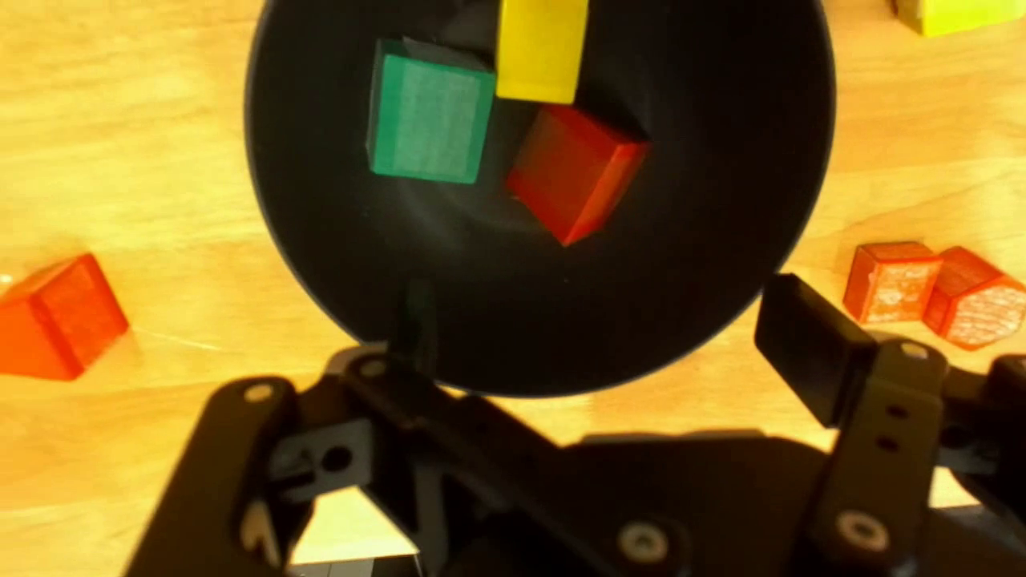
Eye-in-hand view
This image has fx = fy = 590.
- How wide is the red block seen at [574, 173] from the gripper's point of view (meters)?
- 0.043 m
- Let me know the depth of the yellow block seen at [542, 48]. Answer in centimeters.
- 18.8 cm
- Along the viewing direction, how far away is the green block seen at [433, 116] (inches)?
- 7.7 in
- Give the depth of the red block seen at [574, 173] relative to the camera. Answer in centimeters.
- 21.5 cm
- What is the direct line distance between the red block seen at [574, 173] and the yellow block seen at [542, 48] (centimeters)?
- 4.5 cm
